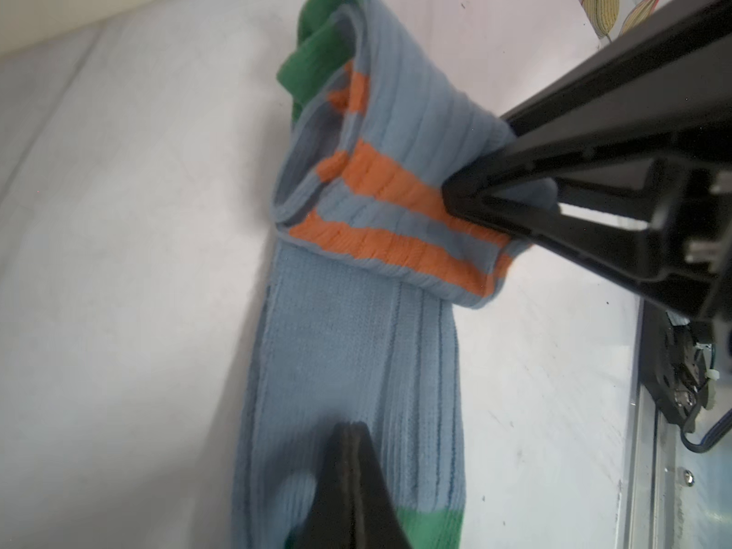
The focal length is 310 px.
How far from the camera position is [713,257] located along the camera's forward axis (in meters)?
0.08

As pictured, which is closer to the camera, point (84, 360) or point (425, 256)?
point (84, 360)

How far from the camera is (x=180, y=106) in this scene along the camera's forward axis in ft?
0.30

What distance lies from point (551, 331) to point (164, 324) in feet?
0.65

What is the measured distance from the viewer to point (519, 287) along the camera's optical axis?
180 mm

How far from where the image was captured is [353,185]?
0.08 m

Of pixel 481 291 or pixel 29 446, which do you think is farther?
pixel 481 291

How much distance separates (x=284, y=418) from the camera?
0.298 feet

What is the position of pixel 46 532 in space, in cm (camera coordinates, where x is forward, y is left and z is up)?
(6.3, 6.7, -5.1)

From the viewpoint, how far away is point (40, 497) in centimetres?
6.3

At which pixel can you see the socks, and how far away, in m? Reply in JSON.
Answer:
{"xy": [345, 342], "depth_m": 0.106}

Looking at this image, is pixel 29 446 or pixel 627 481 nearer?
pixel 29 446

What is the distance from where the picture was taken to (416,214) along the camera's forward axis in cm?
10.7

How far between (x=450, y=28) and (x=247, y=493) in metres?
0.25

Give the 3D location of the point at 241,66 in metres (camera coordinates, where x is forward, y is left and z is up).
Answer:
(0.107, 0.045, 0.070)

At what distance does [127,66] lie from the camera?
86 millimetres

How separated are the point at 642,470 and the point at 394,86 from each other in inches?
11.06

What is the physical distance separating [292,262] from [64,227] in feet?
0.19
